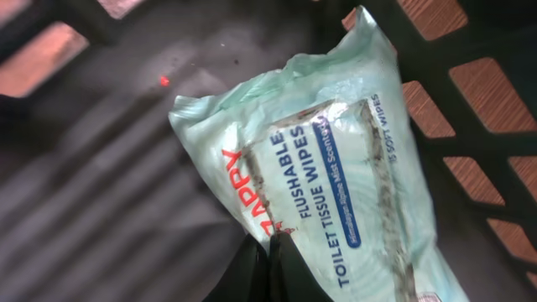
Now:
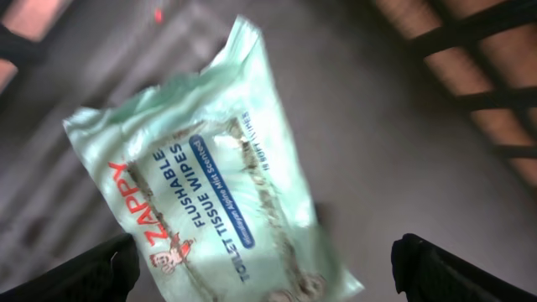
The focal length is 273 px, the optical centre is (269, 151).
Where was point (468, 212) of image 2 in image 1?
out of view
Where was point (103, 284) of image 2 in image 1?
on the gripper
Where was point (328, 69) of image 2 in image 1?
hidden
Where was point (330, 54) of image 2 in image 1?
hidden
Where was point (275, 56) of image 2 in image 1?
hidden
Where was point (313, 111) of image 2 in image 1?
hidden
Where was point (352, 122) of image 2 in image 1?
hidden
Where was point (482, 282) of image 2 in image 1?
on the gripper
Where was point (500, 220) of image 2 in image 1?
out of view
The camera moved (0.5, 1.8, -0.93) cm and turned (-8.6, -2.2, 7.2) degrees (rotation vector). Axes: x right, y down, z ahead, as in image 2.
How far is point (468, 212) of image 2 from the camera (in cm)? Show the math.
Same point in image 1: out of view, so can't triangulate
Depth by eye ≈ 15.7 cm
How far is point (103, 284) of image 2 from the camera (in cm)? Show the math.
Same point in image 1: it moves with the camera, so can't triangulate
Depth by eye ≈ 7.8 cm
